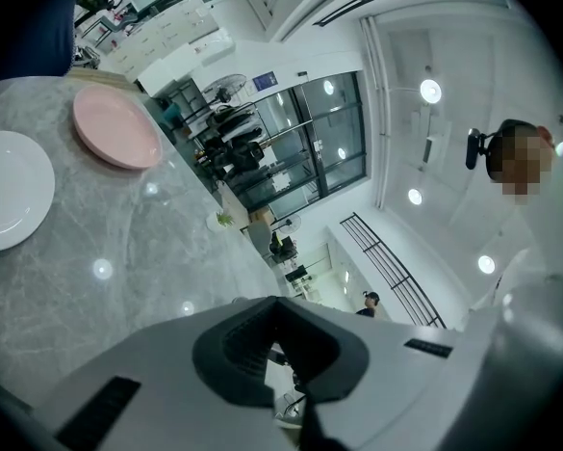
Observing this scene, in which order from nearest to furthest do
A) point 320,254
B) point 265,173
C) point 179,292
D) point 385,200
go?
point 179,292, point 265,173, point 385,200, point 320,254

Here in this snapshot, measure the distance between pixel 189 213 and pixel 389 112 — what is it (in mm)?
5070

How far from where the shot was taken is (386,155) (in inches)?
150.10

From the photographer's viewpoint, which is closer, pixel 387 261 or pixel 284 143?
pixel 284 143

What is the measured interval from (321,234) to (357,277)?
2094mm

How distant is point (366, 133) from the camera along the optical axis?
12.591 feet

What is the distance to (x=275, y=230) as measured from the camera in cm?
466.3

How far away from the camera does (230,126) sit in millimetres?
2491

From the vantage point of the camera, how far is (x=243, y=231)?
1.816m

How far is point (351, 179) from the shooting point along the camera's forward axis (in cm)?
499.2

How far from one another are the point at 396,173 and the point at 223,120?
5.316 metres

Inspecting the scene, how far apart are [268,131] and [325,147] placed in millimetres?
1815

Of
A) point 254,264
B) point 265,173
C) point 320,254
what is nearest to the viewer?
point 254,264

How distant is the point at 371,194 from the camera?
5.252 m

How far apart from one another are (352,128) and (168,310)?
5.289 metres

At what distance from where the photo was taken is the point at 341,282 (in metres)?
6.311

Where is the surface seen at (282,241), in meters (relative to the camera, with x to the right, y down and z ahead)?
(0.034, 0.517, 4.693)

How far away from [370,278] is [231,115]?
5504 mm

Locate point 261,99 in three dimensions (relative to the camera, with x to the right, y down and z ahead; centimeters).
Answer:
(-41.4, -279.5, 262.2)

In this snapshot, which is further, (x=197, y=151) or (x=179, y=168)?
(x=197, y=151)

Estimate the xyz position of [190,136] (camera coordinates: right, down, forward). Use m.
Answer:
(-1.823, -1.819, 2.359)

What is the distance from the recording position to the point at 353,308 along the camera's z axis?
547.9cm
